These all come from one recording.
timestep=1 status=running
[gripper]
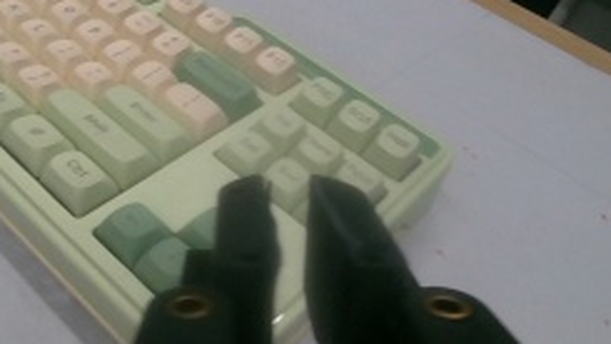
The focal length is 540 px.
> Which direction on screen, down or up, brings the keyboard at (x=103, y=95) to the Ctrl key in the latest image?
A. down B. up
A
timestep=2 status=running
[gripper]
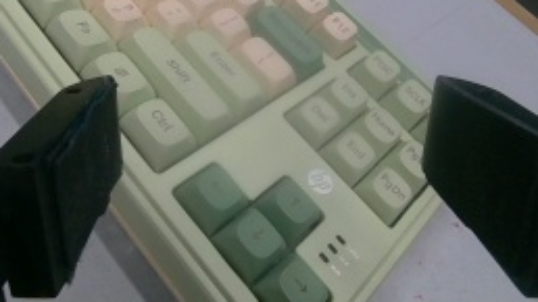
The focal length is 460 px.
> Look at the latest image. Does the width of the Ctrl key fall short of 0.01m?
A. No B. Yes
A
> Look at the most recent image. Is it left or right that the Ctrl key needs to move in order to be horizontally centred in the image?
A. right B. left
A
